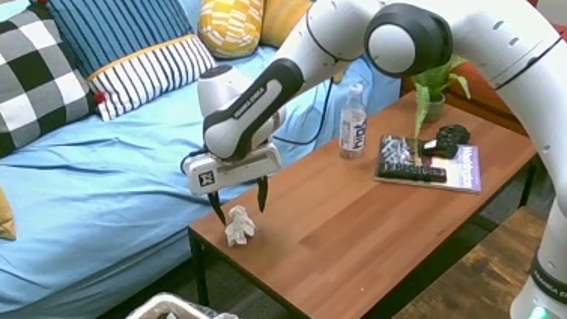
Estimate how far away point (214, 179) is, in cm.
123.7
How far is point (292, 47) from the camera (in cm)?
95.6
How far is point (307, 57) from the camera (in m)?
0.948
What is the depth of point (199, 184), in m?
1.228
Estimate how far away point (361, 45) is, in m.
0.924
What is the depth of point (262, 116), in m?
1.001
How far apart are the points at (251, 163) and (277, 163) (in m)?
0.057
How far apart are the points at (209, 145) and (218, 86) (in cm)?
12.6
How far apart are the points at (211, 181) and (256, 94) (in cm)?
31.3
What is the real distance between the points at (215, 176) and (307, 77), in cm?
37.4
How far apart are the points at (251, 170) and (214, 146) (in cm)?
21.2
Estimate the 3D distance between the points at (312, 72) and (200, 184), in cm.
40.1
